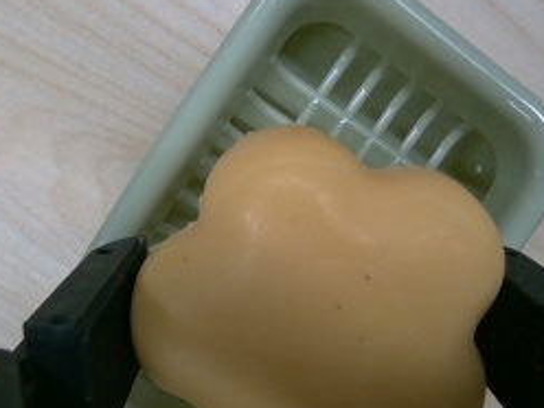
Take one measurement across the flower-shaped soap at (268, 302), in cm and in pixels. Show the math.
Real span ≈ 6.1 cm
Endpoints: (148, 261), (484, 377)
Apparent span = sqrt((484 - 148)^2 + (377 - 261)^2) = 355 px
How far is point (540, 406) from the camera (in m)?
0.07
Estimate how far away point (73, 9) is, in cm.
13.3
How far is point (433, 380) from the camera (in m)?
0.08
